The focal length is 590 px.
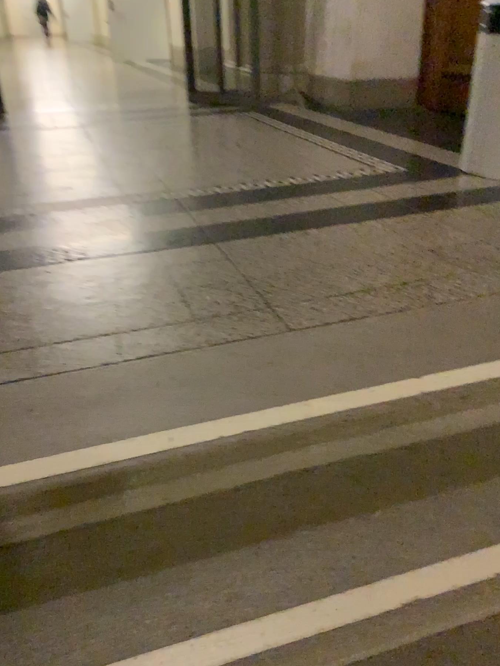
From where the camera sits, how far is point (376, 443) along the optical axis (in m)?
1.24

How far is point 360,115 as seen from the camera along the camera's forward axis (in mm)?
4393

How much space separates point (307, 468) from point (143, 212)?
1.45m

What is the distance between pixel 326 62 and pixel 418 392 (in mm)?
4140

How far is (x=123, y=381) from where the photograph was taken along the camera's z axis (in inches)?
48.9

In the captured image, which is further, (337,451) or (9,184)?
(9,184)

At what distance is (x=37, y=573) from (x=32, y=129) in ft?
13.0

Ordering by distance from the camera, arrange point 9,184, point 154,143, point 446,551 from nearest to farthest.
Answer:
point 446,551 → point 9,184 → point 154,143

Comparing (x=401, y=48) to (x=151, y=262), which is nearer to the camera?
(x=151, y=262)

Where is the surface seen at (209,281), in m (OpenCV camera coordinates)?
(-0.12, -0.15, 1.70)

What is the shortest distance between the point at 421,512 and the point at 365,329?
468mm

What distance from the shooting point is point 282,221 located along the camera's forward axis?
220cm

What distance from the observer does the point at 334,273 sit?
173 cm

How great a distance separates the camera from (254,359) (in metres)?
1.31

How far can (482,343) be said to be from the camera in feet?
4.38

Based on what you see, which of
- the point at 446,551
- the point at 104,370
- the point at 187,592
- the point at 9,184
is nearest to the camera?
the point at 187,592

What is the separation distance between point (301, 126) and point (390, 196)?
1.88m

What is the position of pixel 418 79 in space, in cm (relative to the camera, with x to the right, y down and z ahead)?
(129, -194, 450)

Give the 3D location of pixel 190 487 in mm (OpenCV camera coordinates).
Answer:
(-116, 302, 1150)

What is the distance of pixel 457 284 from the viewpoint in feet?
5.31

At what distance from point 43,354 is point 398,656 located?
96 cm

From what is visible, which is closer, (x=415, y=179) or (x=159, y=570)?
(x=159, y=570)

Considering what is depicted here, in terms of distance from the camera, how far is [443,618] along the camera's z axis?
959mm
